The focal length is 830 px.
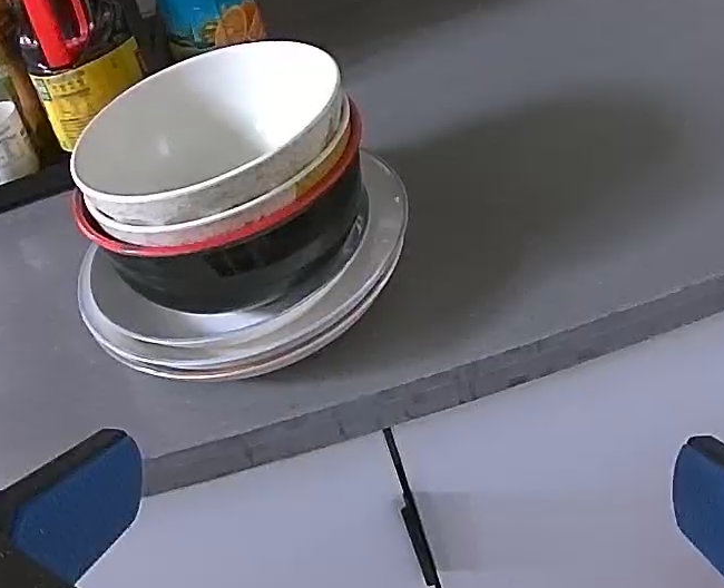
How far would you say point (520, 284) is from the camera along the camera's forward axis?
484mm

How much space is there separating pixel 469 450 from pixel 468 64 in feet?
1.114

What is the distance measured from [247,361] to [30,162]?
0.357 m

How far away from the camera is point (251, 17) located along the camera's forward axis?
0.656 m

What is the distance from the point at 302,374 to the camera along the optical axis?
0.467 metres

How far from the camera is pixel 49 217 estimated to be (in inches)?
25.15

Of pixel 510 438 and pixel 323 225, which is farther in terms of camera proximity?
pixel 510 438

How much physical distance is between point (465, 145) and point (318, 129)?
22.1cm

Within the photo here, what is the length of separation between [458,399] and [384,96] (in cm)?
30.5

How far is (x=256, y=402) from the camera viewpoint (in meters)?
0.459

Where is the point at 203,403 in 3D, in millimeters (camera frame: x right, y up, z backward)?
(-91, -63, -464)

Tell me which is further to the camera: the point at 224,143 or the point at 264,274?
the point at 224,143

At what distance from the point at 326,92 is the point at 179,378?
0.173 metres

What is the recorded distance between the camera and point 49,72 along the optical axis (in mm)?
602

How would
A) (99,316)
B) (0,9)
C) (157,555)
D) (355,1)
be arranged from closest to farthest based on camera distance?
1. (99,316)
2. (157,555)
3. (0,9)
4. (355,1)

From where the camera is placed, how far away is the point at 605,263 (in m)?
0.481

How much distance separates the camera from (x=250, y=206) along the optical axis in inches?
15.35

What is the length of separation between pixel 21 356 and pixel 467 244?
1.001 feet

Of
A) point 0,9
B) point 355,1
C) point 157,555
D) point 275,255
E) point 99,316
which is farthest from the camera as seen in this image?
point 355,1

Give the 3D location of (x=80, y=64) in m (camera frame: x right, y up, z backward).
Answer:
(-0.220, 0.176, -0.599)

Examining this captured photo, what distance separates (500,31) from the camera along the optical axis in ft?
2.334

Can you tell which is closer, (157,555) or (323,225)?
(323,225)

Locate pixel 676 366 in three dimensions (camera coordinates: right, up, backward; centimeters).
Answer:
(20.3, -4.9, -50.7)
